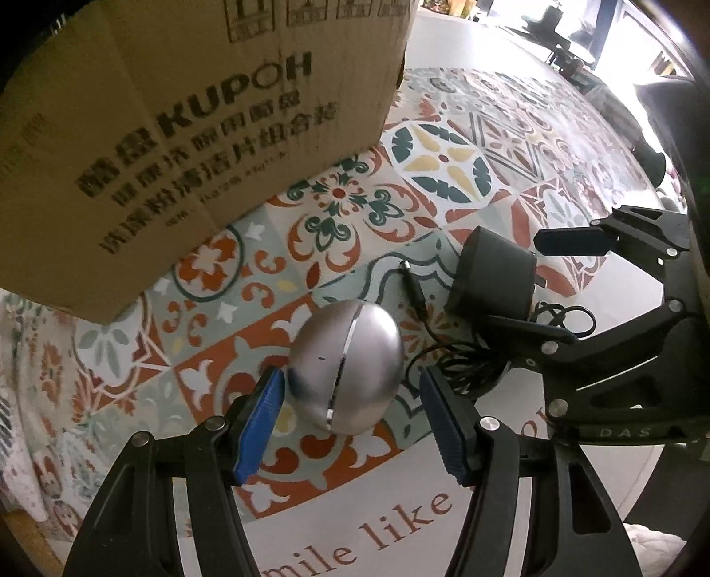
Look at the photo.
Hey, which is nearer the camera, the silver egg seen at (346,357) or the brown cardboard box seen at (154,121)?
The brown cardboard box
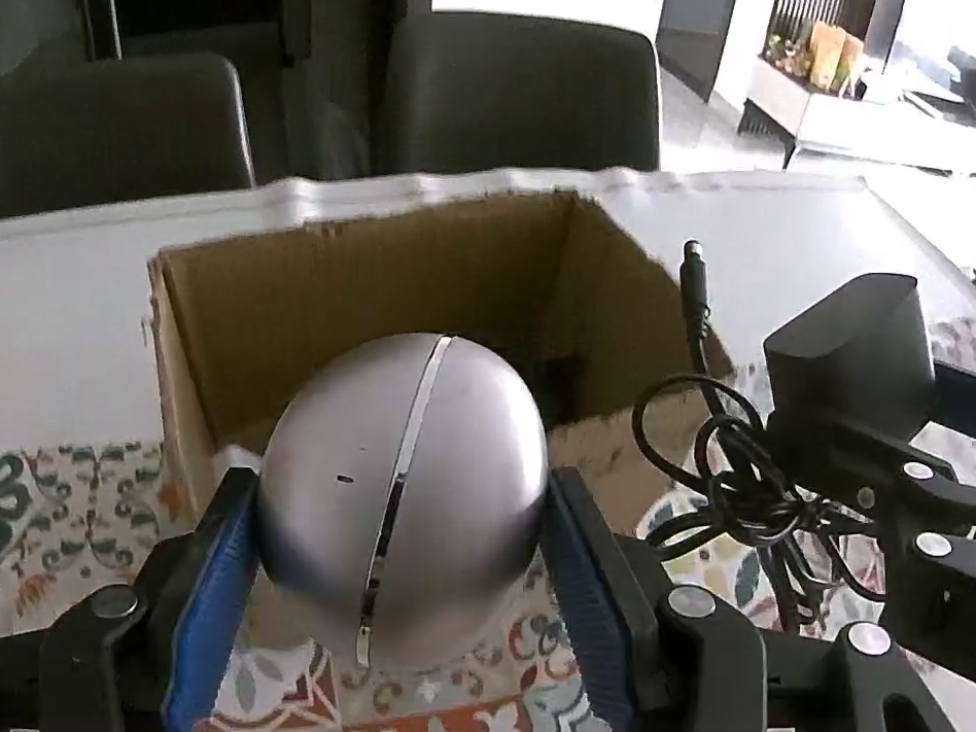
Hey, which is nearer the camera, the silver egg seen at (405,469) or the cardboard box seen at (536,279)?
The silver egg
